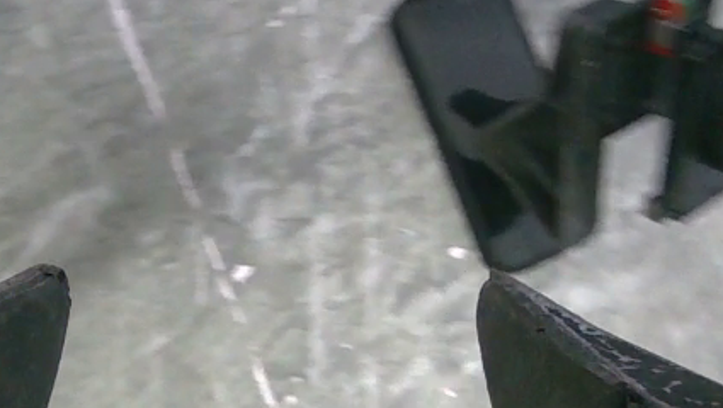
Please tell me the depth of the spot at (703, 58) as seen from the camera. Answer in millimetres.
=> Around 251 mm.
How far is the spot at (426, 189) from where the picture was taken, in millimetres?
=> Its depth is about 374 mm.
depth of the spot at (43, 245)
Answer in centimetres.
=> Close to 29.3 cm.
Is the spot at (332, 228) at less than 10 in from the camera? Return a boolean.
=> False
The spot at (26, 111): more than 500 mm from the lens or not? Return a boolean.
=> False
